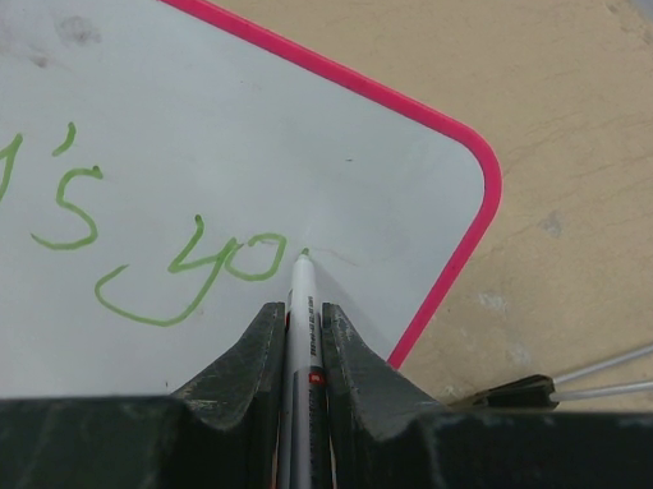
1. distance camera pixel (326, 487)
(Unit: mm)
86
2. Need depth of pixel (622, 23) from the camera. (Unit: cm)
38.6
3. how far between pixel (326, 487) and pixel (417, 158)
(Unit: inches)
4.9
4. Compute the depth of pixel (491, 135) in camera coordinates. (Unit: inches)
13.9
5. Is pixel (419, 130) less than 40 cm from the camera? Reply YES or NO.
YES
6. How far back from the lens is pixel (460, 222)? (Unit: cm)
19.0
